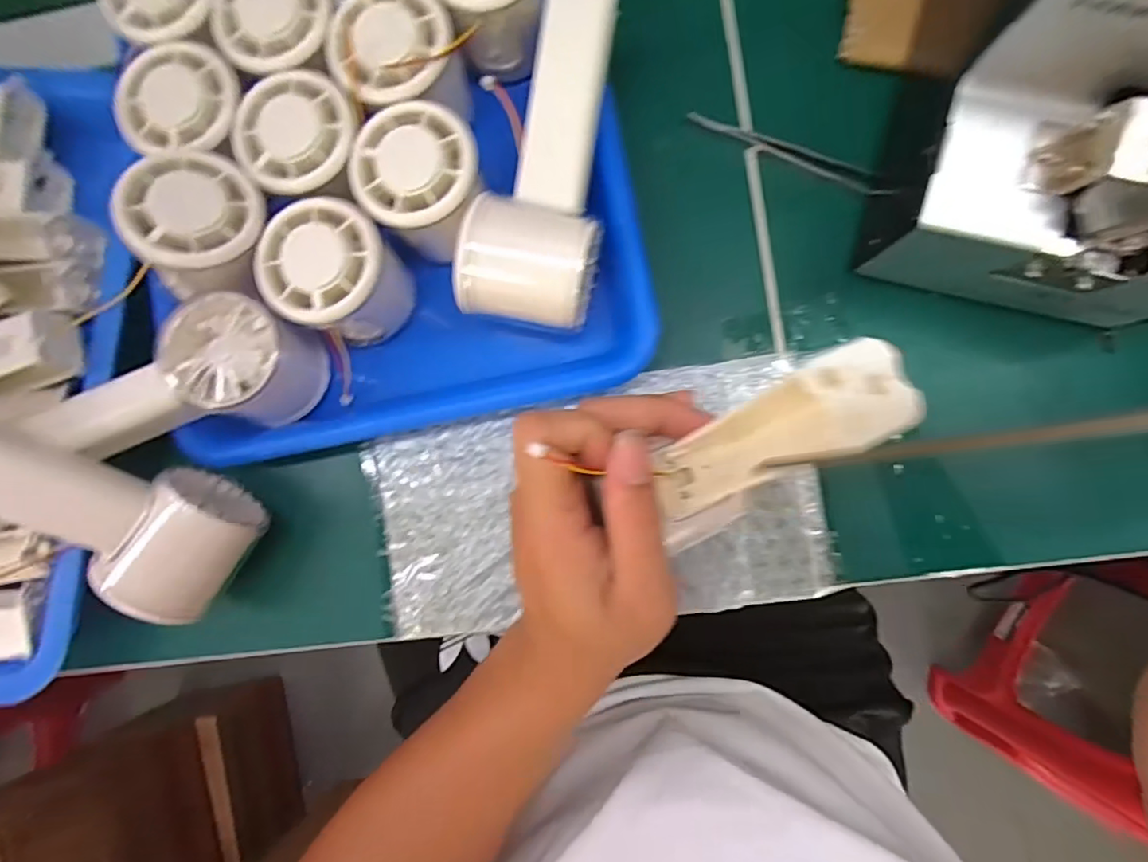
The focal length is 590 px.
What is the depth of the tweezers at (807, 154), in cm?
30.2
